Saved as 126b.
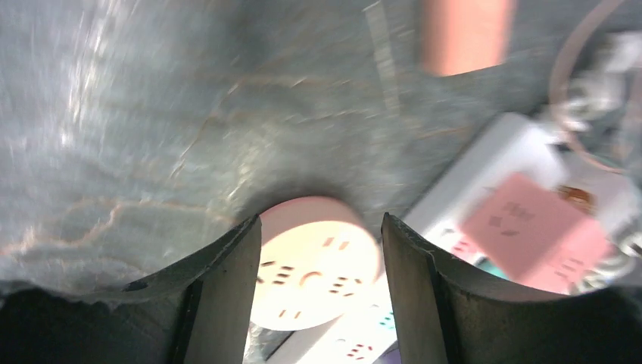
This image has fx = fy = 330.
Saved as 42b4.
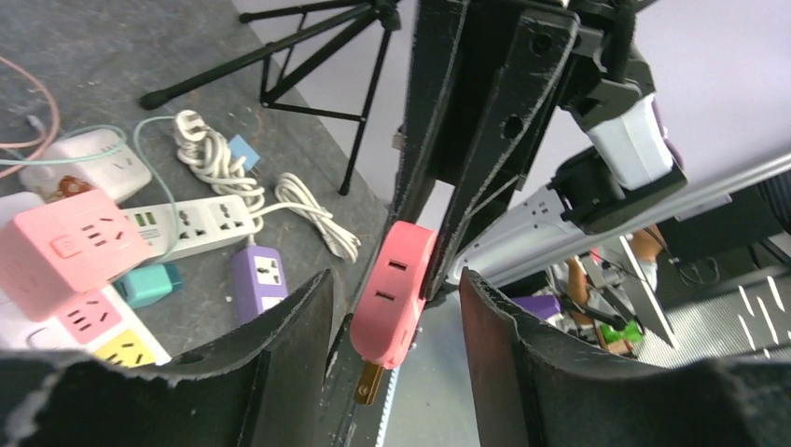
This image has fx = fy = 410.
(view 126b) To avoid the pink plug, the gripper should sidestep left.
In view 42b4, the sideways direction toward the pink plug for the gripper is left.
